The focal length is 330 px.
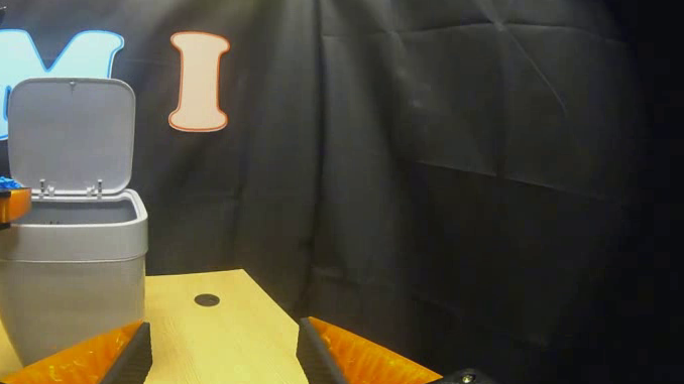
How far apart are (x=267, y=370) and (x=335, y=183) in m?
0.61

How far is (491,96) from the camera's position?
2.305 feet

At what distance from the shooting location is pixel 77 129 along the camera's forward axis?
1.126 ft

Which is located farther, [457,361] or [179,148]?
[457,361]

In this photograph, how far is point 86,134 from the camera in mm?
355

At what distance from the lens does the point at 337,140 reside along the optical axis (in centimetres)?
91.8

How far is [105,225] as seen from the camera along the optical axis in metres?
0.25

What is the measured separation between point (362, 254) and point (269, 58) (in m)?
0.69

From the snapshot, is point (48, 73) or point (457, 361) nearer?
point (48, 73)

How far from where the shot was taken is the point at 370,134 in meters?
0.88

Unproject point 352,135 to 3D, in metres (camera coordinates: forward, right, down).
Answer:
(0.902, 0.035, -0.178)

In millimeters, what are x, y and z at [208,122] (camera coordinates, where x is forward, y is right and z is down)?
(733, -325, -201)

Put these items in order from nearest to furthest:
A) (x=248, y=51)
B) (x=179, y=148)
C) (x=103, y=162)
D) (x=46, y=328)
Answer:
(x=46, y=328) < (x=103, y=162) < (x=179, y=148) < (x=248, y=51)

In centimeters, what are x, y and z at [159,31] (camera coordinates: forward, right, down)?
(59.7, -40.5, -45.4)

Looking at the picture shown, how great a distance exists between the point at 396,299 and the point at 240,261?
1.543ft

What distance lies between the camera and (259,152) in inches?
33.12

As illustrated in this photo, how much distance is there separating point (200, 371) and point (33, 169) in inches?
17.67

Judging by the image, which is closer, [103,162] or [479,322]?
[103,162]

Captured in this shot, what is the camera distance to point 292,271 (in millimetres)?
988

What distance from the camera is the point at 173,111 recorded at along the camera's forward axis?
661 millimetres

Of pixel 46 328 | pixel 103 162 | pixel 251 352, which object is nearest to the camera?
pixel 46 328

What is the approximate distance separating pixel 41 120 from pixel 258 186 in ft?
1.96

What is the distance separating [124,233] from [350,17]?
2.992 ft
